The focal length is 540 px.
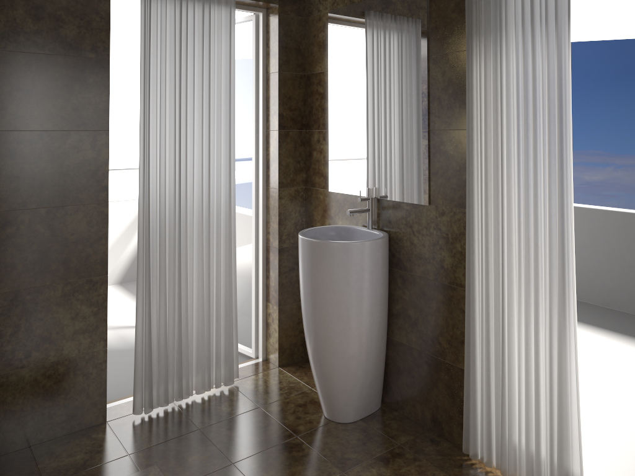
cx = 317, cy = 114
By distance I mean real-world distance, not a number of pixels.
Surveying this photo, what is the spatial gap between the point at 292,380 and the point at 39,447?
1.28 meters

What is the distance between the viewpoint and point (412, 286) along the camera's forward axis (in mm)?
2647

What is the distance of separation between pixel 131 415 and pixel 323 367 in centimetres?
101

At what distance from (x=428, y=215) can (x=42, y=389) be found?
6.43 feet

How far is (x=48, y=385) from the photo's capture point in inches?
97.3

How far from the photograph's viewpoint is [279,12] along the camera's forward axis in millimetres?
3298

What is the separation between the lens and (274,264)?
3278mm

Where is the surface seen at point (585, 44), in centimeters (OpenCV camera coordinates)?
(753, -199, 1509)

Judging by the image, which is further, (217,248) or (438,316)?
(217,248)

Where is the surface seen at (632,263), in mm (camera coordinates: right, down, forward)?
(2490, 1174, 4240)

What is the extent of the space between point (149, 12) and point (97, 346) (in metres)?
1.67

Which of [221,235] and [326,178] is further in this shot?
[326,178]

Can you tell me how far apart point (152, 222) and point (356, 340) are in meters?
1.17

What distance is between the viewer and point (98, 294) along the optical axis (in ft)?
8.58

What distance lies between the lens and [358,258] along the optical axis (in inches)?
99.1

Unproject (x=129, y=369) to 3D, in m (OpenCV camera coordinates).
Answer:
(-1.14, 1.55, 3.26)

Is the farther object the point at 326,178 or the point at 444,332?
the point at 326,178

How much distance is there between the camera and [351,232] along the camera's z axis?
2.91m

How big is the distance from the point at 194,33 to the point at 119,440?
2006 mm

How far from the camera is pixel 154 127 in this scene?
2765mm

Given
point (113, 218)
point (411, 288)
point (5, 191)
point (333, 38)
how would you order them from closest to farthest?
point (5, 191), point (411, 288), point (333, 38), point (113, 218)

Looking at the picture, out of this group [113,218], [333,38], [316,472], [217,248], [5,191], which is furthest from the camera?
[113,218]

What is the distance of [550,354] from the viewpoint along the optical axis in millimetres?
2031
